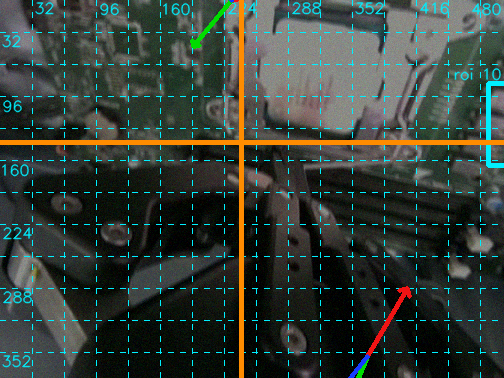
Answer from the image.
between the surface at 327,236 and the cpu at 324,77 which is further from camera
The cpu at 324,77.
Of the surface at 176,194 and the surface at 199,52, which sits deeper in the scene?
The surface at 199,52.
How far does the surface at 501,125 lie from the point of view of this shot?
13.2 centimetres.
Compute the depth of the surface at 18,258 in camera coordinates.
7.6 centimetres.
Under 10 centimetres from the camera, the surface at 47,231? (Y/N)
Y.
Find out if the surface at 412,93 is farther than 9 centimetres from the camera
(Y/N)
Y.
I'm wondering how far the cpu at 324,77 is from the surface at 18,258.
11.9 centimetres.
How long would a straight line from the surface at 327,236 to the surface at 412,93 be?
7.1 centimetres.
